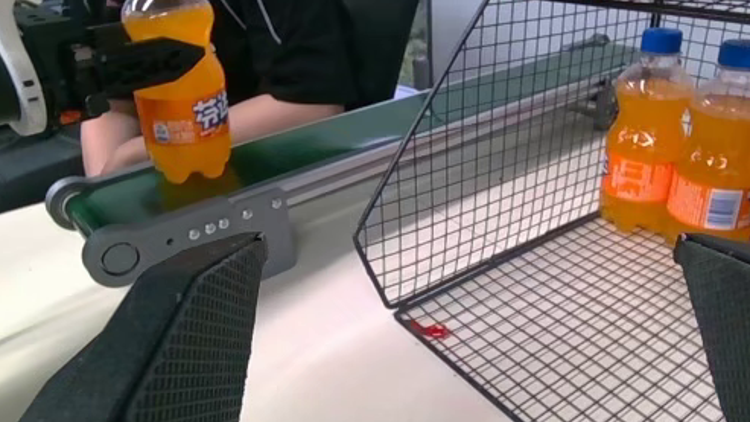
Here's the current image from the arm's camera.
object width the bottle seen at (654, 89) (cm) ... 5
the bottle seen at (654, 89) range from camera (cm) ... 43
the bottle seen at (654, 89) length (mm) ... 153
